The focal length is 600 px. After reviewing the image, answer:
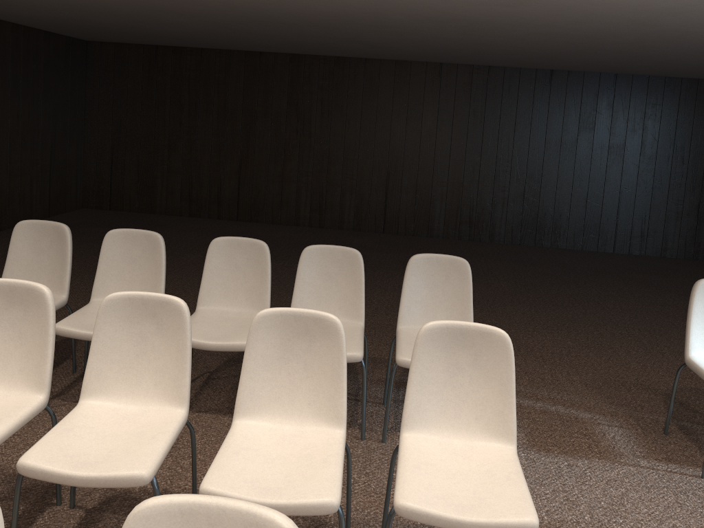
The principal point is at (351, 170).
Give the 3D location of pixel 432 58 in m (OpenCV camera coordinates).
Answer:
(1.05, -1.47, 7.90)

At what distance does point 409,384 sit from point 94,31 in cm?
671

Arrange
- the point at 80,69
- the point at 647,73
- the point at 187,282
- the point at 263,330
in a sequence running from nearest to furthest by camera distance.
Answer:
1. the point at 263,330
2. the point at 187,282
3. the point at 647,73
4. the point at 80,69

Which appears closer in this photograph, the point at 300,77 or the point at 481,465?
the point at 481,465

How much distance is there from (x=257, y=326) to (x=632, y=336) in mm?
3856

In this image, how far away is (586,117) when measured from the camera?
825cm

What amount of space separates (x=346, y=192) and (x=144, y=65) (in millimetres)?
3451

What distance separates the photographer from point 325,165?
339 inches

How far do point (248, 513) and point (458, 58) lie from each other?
22.7 feet

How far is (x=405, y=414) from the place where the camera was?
2.29 metres

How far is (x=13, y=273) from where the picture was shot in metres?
3.62

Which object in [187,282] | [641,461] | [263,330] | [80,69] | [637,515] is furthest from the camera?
[80,69]

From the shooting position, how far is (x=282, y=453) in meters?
2.14

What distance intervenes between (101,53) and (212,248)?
6294 millimetres

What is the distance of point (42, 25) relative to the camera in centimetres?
712

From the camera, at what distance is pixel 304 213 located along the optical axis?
869 cm

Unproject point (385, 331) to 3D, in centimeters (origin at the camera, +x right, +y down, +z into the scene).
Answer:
(26, 125, 470)

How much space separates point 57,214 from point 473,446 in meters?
7.58

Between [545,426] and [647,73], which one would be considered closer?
[545,426]

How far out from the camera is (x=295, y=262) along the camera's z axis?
6.62 meters

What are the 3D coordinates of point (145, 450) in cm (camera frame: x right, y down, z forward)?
(-71, 96, 206)

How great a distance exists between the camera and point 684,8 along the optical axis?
12.3ft

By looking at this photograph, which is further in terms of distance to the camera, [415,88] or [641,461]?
[415,88]
